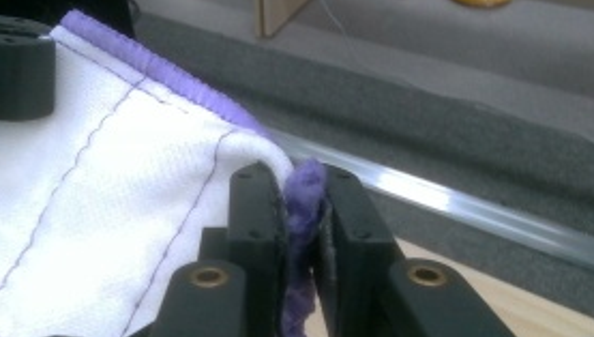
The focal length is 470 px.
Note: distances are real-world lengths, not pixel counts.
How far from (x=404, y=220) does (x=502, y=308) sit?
2.705 feet

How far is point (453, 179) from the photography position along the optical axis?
4.166ft

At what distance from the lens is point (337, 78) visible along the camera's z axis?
1.551 m

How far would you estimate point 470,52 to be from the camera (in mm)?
1656

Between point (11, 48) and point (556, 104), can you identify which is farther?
point (556, 104)

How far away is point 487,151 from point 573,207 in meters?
0.244

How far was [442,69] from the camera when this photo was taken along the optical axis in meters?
1.590

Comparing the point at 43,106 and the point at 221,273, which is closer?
the point at 221,273

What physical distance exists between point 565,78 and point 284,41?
916 millimetres

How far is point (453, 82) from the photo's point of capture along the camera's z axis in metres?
1.543

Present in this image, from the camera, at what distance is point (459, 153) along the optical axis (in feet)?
4.360

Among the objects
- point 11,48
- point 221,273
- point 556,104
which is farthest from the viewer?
point 556,104

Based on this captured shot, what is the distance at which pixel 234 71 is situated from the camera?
1582 mm

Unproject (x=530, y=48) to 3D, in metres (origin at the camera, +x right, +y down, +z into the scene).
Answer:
(0.789, -0.409, 1.678)

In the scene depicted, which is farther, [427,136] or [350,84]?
[350,84]

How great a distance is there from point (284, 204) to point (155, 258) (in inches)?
2.17

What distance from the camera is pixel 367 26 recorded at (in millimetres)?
1763

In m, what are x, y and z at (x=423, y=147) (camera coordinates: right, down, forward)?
(0.347, -0.060, 1.345)

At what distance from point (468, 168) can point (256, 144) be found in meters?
1.267

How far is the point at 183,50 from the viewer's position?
1.673 m

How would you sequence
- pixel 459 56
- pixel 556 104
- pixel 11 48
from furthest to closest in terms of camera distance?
pixel 459 56 → pixel 556 104 → pixel 11 48

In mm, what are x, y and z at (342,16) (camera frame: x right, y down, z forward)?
(167, -585, 1817)

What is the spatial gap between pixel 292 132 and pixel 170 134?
49.55 inches
